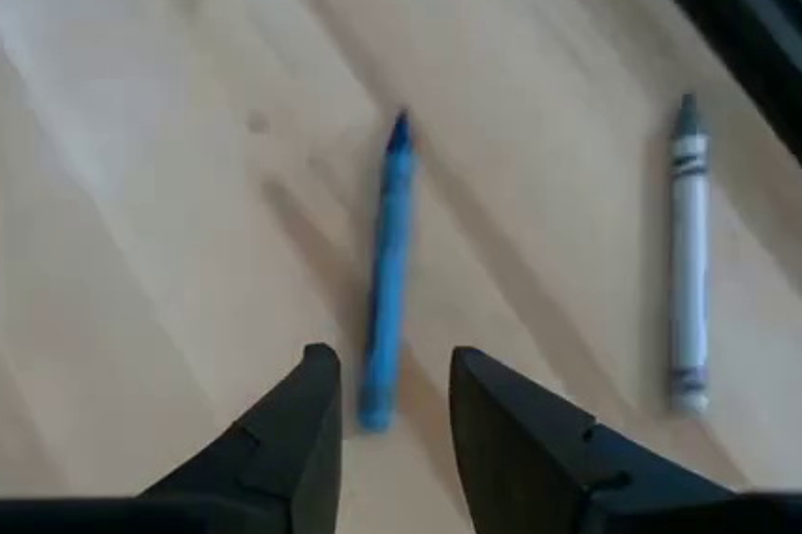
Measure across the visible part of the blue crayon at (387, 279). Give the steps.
Physical span ≈ 9.2 cm
Edge pixels: (375, 432), (401, 113)
Span in pixels = √((401 - 375)² + (432 - 113)²) = 320 px
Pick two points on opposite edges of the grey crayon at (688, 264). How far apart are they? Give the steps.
Physical span ≈ 9.3 cm
Edge pixels: (687, 410), (691, 94)
Span in pixels = √((691 - 687)² + (410 - 94)²) = 316 px
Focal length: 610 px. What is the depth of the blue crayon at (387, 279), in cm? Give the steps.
Distance from the camera = focal length · physical span / span in pixels = 610 · 9.2 / 320 = 17.5 cm
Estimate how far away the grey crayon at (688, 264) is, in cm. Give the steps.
Distance from the camera = focal length · physical span / span in pixels = 610 · 9.3 / 316 = 18.0 cm
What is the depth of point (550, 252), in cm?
17.7
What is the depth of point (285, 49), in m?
0.188
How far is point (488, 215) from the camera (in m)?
0.179
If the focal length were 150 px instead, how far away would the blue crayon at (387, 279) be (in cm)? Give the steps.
Distance from the camera = focal length · physical span / span in pixels = 150 · 9.2 / 320 = 4.3 cm
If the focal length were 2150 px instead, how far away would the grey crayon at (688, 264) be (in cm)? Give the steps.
Distance from the camera = focal length · physical span / span in pixels = 2150 · 9.3 / 316 = 63.3 cm
